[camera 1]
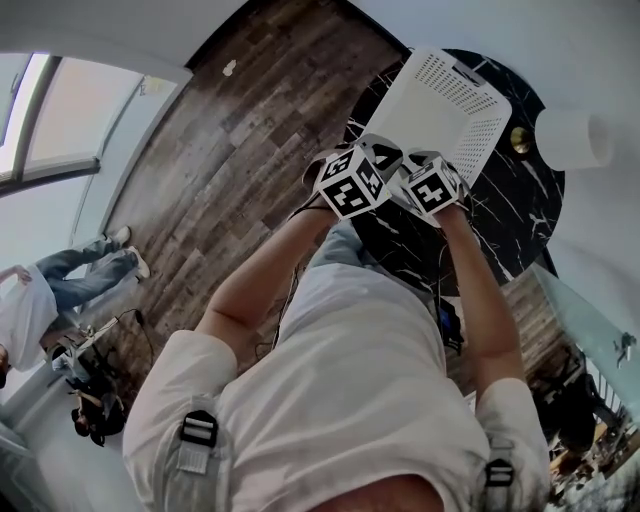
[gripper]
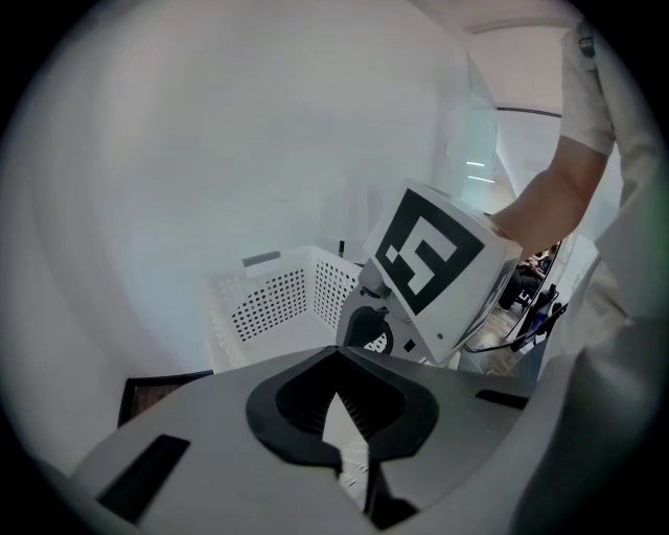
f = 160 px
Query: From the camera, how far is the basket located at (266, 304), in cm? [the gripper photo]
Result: Looks like 34.6 centimetres.
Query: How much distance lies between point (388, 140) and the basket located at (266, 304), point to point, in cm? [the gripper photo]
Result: They're about 84.4 centimetres apart.
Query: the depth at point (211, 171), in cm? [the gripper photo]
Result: Roughly 39.2 centimetres.
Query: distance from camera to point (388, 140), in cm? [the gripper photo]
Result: Estimated at 60.4 centimetres.
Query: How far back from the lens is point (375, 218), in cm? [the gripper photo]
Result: Point (375, 218) sits about 77.2 centimetres away.
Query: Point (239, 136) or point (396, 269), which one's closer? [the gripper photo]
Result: Point (396, 269) sits closer.
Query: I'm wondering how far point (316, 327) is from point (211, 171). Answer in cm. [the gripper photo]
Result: 60.0 centimetres or so.
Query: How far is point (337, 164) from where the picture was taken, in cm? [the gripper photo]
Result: About 57.3 centimetres from the camera.
